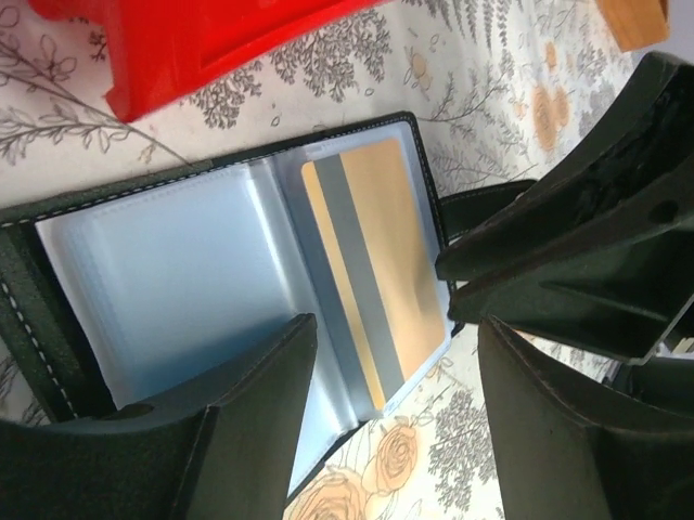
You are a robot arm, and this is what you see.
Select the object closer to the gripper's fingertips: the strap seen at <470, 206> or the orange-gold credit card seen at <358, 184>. orange-gold credit card
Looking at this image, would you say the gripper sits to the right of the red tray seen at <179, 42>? yes
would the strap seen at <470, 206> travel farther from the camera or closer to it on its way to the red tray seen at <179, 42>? closer
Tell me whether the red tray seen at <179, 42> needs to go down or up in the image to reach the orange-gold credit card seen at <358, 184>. down
